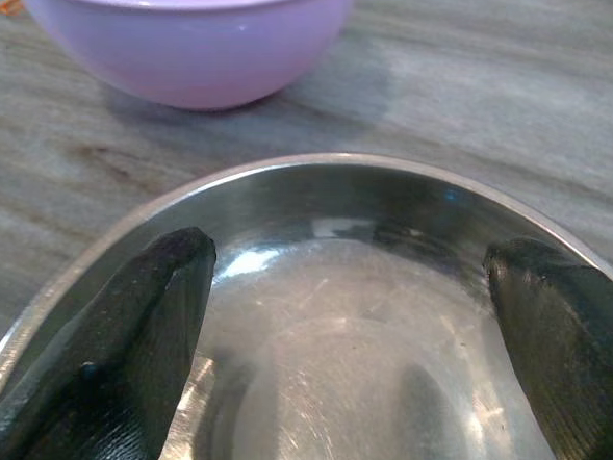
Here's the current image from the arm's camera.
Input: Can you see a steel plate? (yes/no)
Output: yes
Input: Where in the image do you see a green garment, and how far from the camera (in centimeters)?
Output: The camera can't see the green garment from here.
